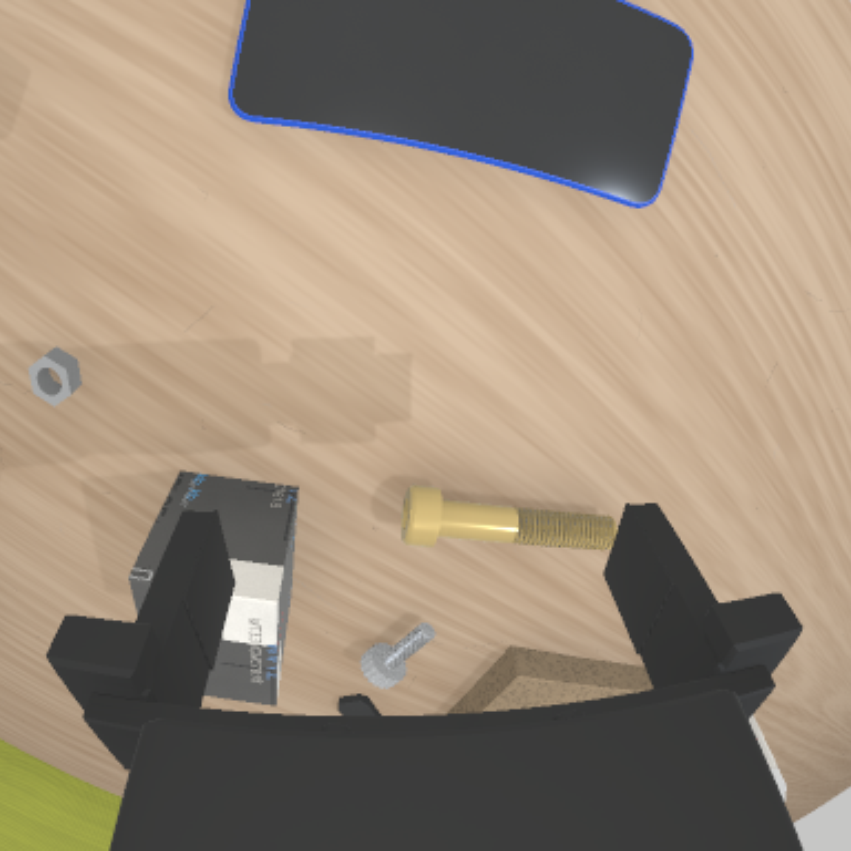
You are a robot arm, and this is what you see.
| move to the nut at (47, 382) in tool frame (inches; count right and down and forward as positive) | [-6, 0, 3] |
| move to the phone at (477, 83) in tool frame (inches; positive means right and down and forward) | [1, -4, 3] |
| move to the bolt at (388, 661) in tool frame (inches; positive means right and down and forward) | [0, 6, 3] |
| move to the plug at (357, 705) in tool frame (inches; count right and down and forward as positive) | [-1, 8, 3] |
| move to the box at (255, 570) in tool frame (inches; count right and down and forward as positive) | [-2, 2, 1] |
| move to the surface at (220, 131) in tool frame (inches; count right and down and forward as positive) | [-2, -4, 4] |
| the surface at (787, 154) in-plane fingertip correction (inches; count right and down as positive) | [6, -4] |
